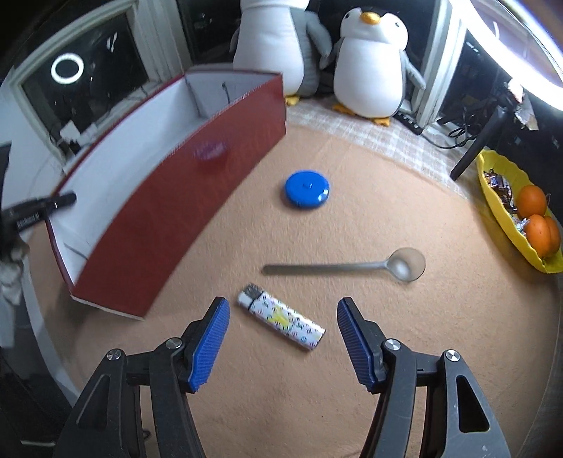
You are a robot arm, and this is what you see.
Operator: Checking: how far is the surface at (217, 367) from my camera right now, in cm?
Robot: approx. 17.0 centimeters
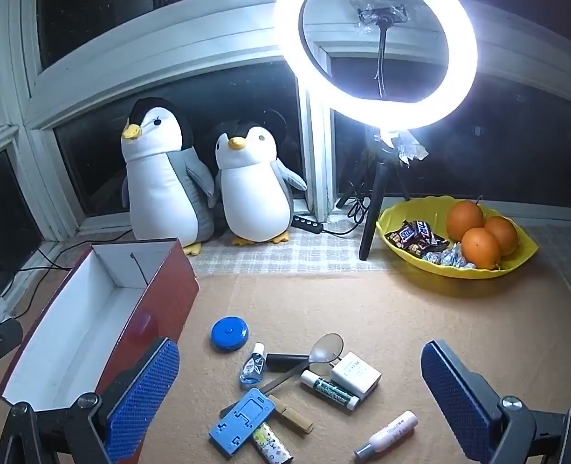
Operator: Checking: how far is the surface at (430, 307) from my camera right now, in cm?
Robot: approx. 36.4 centimeters
